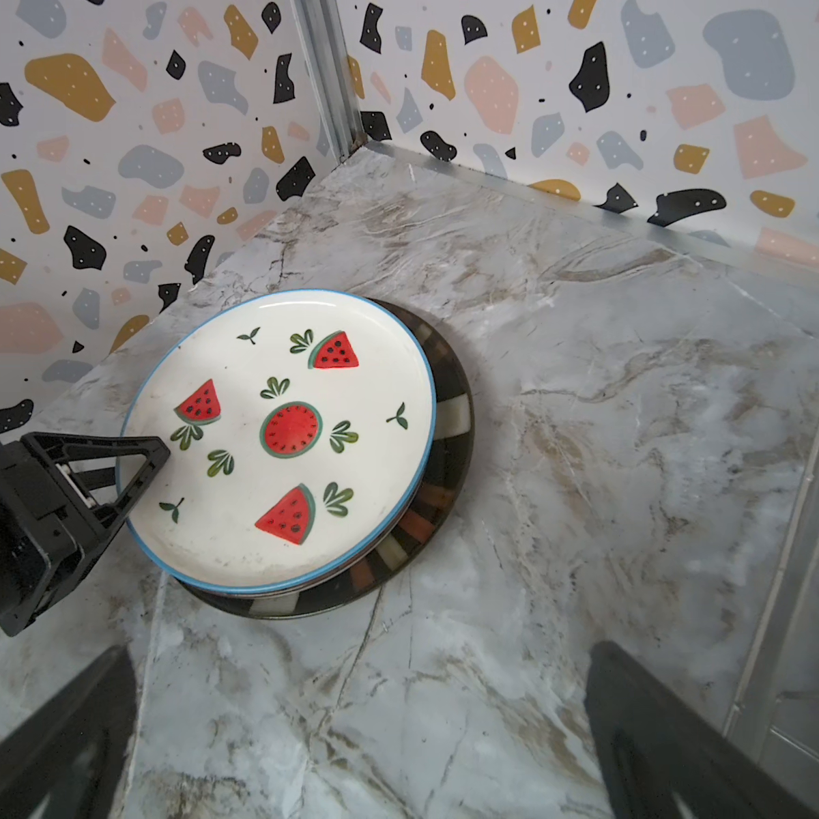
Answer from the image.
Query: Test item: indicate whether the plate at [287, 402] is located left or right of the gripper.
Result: For the plate at [287, 402], it's left.
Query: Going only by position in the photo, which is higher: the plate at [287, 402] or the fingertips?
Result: The plate at [287, 402] is higher in the photo.
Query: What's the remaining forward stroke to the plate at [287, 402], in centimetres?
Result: The plate at [287, 402] is 21.5 centimetres ahead.
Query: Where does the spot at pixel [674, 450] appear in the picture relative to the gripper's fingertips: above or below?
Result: The spot at pixel [674, 450] appears above the gripper's fingertips in the picture.
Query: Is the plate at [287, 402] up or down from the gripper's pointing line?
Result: The gripper should go down.
